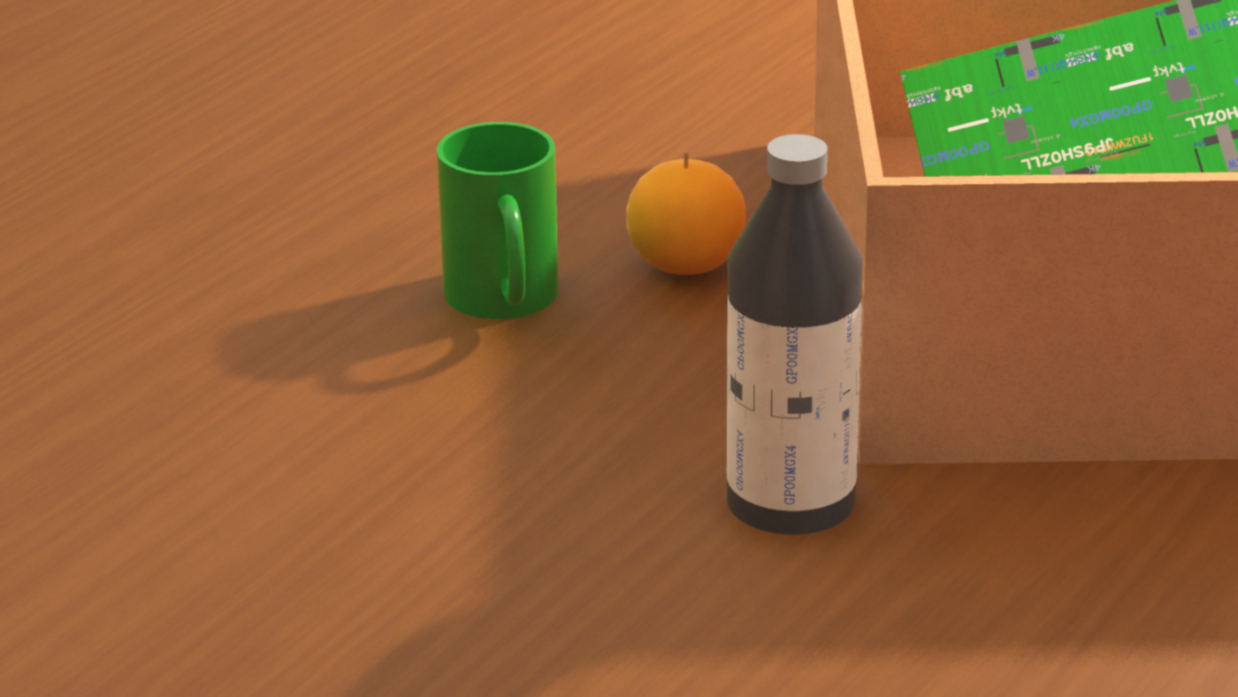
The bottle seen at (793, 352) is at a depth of 161 centimetres.
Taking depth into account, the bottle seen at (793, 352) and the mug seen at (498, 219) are 28 centimetres apart.
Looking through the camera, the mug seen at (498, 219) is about 183 centimetres away.
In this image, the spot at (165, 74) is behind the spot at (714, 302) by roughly 28 centimetres.
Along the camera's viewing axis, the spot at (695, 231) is 187 centimetres out.
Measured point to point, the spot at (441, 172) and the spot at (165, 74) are 39 centimetres apart.
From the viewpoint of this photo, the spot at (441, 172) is 184 centimetres away.
